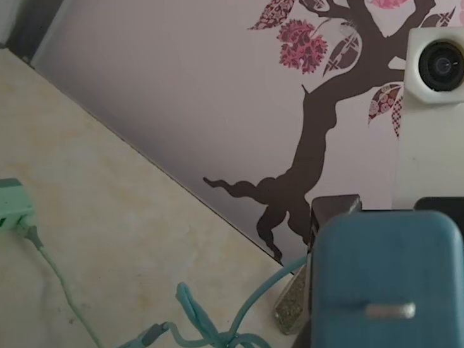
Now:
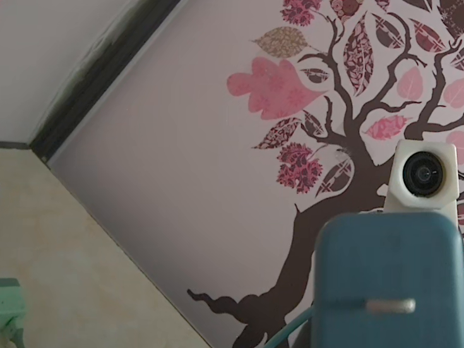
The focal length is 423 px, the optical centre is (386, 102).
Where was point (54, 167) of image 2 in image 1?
[38, 66]
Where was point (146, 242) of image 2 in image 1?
[153, 136]
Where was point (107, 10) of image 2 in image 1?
out of view
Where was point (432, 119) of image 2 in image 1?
out of view
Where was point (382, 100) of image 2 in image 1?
out of view
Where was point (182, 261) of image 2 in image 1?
[192, 151]
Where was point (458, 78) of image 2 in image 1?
out of view
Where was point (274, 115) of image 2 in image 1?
out of view
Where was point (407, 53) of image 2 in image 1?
out of view
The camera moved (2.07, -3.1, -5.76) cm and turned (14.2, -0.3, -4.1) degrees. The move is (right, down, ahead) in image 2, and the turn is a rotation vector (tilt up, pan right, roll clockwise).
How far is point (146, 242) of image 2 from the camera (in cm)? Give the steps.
Match in image 1: (153, 136)
Lens distortion: small, but non-square pixels can throw off triangulation
Depth by eye ≈ 76.9 cm
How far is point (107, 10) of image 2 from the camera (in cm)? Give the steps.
Match in image 1: out of view, so can't triangulate
Depth by eye ≈ 77.1 cm
